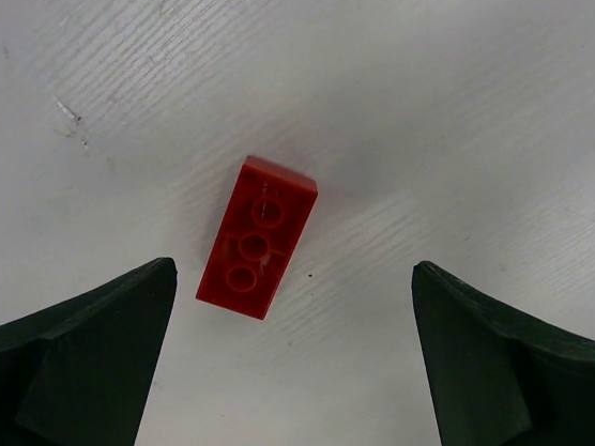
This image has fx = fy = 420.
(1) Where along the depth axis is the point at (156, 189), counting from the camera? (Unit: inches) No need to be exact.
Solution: 7 inches
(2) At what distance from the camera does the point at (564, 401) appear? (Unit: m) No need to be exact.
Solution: 0.06 meters
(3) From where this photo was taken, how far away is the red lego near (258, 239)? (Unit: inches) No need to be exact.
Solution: 7 inches
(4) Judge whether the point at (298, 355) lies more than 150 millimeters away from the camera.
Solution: Yes
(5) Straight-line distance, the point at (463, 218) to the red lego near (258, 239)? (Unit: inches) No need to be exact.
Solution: 4 inches
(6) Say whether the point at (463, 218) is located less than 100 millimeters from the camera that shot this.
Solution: No
